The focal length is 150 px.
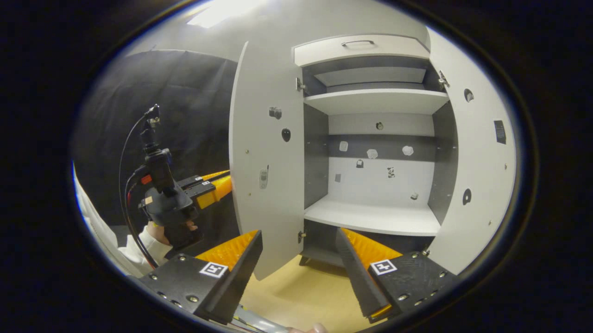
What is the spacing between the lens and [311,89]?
510 millimetres

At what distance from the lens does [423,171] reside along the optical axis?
1.508 ft

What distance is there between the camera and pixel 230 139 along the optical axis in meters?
0.267

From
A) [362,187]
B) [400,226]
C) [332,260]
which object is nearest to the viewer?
[400,226]

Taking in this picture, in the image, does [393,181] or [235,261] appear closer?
[235,261]

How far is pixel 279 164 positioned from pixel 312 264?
535 mm

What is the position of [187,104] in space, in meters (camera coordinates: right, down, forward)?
(-0.556, -0.376, 0.524)

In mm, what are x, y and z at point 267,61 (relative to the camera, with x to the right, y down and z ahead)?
(-84, -341, 298)

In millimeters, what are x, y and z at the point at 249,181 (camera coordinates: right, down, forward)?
(-103, 28, 308)

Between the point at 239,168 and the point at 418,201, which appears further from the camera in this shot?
the point at 418,201

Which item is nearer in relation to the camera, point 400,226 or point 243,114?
point 243,114

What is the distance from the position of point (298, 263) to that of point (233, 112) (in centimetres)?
69.4

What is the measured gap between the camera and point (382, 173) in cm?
58.5

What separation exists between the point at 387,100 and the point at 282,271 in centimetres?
84.3

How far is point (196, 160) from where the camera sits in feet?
2.037

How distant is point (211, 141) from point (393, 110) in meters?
0.881

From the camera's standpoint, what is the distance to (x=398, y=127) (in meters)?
0.506

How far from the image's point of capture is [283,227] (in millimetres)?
413

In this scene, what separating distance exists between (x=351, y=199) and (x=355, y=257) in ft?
2.134

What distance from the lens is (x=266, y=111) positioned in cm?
32.7

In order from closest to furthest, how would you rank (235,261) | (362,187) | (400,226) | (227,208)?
(235,261) < (400,226) < (362,187) < (227,208)

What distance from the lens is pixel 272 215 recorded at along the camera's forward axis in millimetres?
372

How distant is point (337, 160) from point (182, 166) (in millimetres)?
774
